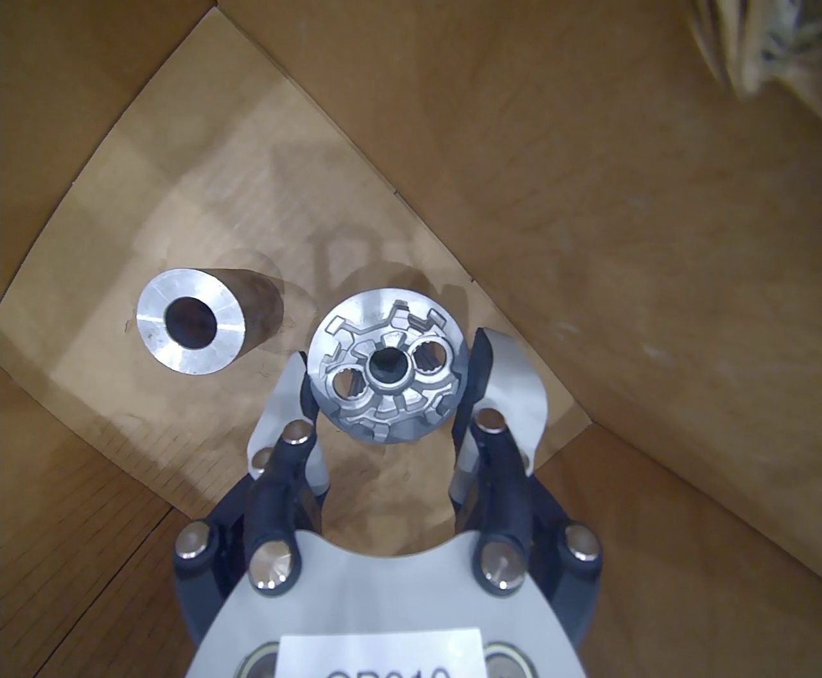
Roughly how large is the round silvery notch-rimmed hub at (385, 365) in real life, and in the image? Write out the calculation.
Real span ≈ 5.4 cm
Edges: (307, 365), (467, 365)
Apparent span = 467 - 307 = 160 px
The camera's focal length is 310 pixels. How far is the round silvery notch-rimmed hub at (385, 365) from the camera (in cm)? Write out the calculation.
Distance from the camera = focal length * real span / apparent span = 310 * 5.4 / 160 = 10.5 cm
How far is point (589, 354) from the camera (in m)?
0.112
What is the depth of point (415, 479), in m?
0.188
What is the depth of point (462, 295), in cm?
16.5
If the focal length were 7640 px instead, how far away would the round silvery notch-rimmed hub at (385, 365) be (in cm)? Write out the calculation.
Distance from the camera = focal length * real span / apparent span = 7640 * 5.4 / 160 = 257.9 cm
